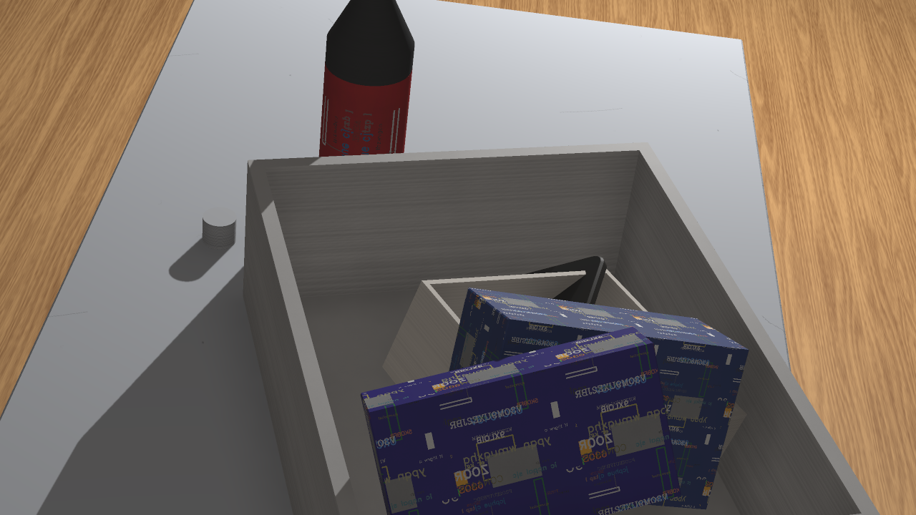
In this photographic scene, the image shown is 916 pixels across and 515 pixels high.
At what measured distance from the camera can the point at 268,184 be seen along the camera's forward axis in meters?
1.110

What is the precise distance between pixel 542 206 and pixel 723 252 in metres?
0.190

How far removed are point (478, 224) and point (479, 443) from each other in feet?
1.148

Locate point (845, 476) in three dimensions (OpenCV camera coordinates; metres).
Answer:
(0.223, 0.126, 0.929)

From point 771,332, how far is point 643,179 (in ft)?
0.520

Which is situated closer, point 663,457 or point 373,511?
point 663,457

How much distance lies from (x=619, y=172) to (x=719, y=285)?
16.5 centimetres

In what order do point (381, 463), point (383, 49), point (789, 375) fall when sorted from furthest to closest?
point (383, 49) > point (789, 375) > point (381, 463)

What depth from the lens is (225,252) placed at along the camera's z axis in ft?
4.080

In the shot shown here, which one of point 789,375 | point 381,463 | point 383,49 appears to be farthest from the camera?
point 383,49

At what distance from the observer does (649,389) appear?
88.7 cm

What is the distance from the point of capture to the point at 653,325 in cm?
99.6

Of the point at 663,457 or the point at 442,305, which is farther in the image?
the point at 442,305

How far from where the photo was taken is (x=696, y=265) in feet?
3.636

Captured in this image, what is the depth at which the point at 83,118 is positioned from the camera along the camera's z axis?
256.7 centimetres

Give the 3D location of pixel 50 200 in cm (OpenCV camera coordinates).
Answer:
(-59.9, -8.4, 237.6)

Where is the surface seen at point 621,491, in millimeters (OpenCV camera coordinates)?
(91, 129, 895)

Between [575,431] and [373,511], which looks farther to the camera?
[373,511]

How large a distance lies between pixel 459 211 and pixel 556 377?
334 mm

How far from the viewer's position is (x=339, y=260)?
1191 mm

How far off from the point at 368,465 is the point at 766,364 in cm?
26.7

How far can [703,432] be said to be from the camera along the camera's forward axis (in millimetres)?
993

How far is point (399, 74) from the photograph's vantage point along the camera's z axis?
4.037 feet
